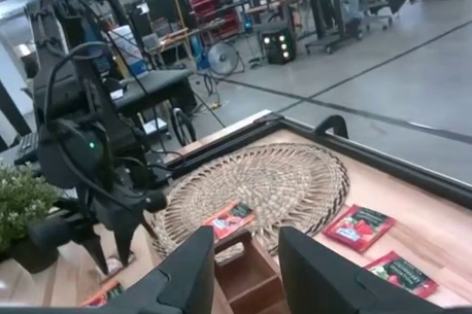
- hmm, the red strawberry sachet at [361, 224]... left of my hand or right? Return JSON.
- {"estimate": "right"}
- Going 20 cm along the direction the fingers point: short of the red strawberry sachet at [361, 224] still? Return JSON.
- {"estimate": true}
